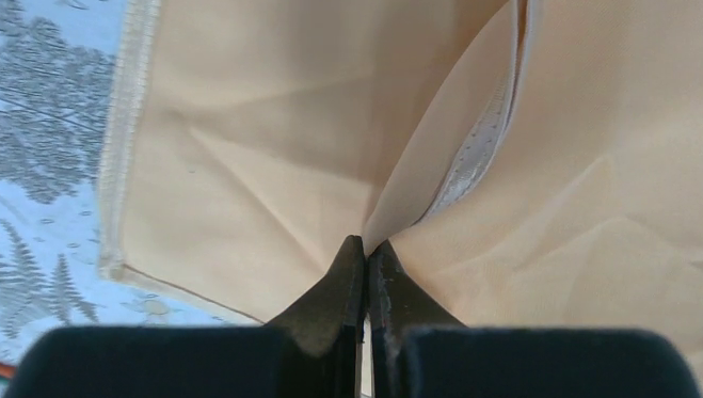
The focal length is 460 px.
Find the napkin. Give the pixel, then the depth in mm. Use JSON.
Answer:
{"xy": [266, 85], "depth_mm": 154}

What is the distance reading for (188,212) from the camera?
0.19 metres

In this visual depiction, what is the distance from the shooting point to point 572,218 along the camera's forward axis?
16.5cm

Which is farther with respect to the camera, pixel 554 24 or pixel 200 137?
pixel 200 137

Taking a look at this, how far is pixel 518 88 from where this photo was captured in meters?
0.14

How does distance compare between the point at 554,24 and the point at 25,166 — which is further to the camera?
the point at 25,166

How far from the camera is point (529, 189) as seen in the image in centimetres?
15.9

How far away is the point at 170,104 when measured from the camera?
163 millimetres

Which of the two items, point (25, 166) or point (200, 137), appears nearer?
point (200, 137)

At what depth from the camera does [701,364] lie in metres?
0.20

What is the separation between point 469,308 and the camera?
200 mm

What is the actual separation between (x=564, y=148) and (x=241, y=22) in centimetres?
11.1

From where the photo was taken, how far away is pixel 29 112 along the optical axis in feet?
0.57

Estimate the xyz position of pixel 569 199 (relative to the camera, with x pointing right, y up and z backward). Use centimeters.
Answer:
(7.7, 0.0, -16.0)

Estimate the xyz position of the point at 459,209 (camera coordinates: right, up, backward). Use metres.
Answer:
(0.040, -0.004, -0.168)

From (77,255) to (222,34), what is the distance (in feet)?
0.46

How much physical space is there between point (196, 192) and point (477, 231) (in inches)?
4.32

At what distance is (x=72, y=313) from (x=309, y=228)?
15.2 cm
